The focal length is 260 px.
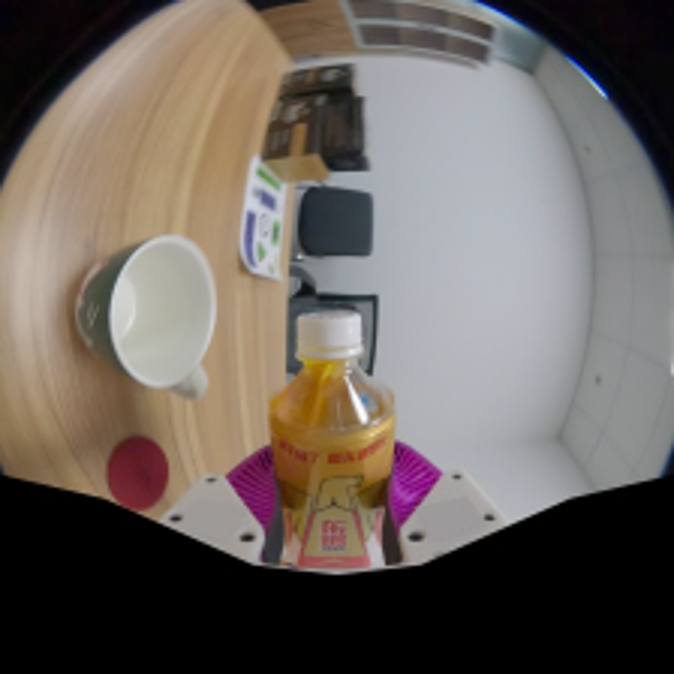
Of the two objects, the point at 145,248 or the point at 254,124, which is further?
the point at 254,124

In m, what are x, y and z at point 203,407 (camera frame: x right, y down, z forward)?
(-0.180, 0.096, 0.307)

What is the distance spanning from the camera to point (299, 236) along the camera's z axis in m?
1.281

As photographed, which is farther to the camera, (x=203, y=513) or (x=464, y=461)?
(x=464, y=461)

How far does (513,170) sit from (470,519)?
2014 mm

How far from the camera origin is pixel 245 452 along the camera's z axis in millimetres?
421

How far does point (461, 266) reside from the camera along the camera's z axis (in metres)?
1.452

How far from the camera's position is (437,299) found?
152.6cm

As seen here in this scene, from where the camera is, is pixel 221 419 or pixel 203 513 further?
pixel 221 419

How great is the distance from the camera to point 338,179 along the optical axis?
149.0 cm

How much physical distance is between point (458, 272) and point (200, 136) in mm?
1555

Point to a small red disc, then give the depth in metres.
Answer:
(136, 470), 0.174 metres

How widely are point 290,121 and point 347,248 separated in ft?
3.311

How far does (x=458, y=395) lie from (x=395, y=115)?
2.004m

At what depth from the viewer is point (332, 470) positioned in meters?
0.089

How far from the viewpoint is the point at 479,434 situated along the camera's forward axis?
5.387 feet

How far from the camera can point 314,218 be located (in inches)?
49.44

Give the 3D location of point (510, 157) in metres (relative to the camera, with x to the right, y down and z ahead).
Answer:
(1.193, -1.237, 1.180)

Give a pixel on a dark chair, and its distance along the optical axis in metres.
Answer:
(332, 221), 1.270 metres
